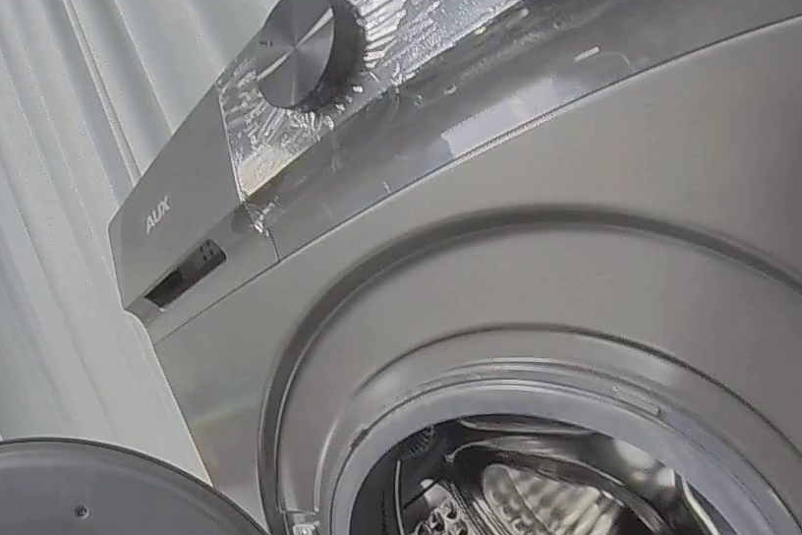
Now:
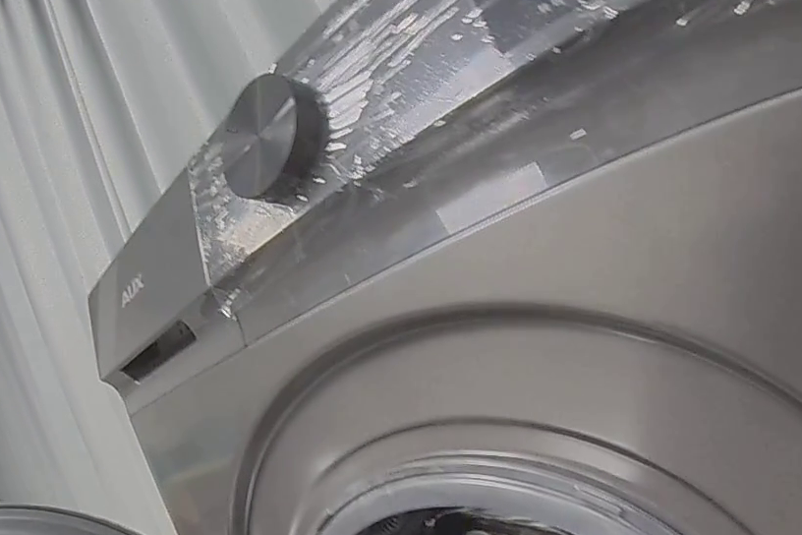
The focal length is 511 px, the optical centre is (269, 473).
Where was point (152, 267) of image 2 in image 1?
[179, 188]
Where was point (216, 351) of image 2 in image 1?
[248, 268]
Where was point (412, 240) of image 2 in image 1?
[451, 146]
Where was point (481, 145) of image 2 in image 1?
[519, 52]
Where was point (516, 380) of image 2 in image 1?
[553, 283]
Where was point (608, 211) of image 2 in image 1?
[644, 117]
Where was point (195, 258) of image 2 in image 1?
[226, 174]
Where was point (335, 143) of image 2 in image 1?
[374, 52]
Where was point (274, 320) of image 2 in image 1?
[308, 233]
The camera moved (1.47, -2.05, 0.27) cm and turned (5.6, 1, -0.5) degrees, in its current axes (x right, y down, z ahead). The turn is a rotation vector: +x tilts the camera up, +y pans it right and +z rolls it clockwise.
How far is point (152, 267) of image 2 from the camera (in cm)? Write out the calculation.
In image 1: (179, 188)
Lens distortion: too large to triangulate
Estimated depth ~ 33.8 cm
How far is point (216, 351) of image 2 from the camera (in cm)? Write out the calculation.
In image 1: (248, 268)
Lens distortion: too large to triangulate
Estimated depth ~ 32.0 cm
